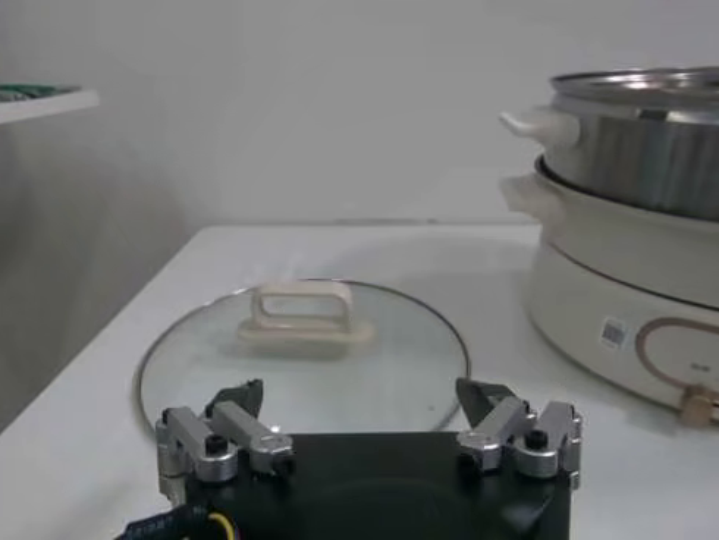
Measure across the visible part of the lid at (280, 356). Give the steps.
True size ≈ 28.4 cm
Edge pixels: (147, 356), (467, 356)
Apparent size = 467 - 147 = 320 px
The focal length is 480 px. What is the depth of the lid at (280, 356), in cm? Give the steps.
Depth = focal length * true size / apparent size = 480 * 28.4 / 320 = 42.6 cm
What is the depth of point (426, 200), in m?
0.719
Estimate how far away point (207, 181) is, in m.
0.738
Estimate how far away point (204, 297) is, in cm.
54.1
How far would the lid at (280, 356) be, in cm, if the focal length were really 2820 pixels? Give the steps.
Depth = focal length * true size / apparent size = 2820 * 28.4 / 320 = 250.3 cm
